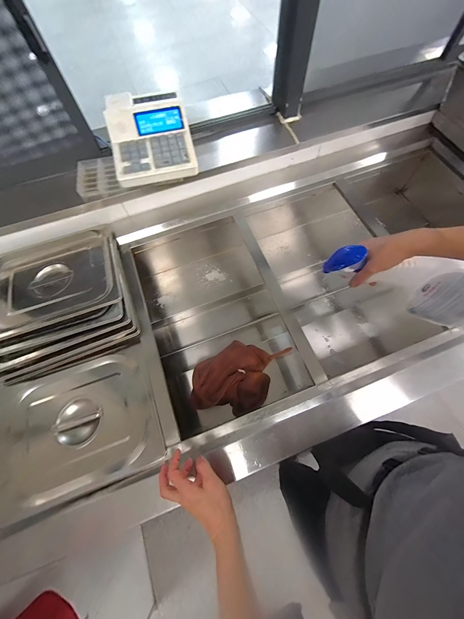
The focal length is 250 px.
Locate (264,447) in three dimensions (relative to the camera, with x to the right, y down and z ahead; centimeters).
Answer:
(6.4, 27.1, 48.9)

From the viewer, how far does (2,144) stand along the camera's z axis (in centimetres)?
78.5

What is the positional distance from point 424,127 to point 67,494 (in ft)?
4.519

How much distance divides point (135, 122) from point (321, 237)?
69.8 cm

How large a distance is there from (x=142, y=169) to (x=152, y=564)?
1526 millimetres

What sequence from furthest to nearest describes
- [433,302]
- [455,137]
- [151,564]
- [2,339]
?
1. [151,564]
2. [455,137]
3. [2,339]
4. [433,302]

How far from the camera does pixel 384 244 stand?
1.305ft

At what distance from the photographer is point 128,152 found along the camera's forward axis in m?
0.613

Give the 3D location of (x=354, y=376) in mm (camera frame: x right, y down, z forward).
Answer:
(263, 145, 532)

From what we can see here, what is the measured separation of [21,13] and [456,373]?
1051 mm

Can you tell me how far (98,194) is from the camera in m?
0.651

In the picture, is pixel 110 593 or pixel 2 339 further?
pixel 110 593

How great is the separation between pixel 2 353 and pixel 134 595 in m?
1.075

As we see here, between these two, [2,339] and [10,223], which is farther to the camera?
[10,223]

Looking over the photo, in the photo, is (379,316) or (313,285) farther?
(313,285)

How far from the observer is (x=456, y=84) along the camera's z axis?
2.407ft

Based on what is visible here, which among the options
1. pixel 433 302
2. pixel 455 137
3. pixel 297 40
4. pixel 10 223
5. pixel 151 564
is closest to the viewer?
pixel 433 302

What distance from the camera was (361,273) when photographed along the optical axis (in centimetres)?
43.1

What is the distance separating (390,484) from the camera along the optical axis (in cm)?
30.9

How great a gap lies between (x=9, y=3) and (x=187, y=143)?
0.346 metres

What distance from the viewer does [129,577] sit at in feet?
3.155

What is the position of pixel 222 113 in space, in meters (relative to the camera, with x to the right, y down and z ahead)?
(-0.033, -0.657, 0.832)

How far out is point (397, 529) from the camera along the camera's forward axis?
0.805 ft
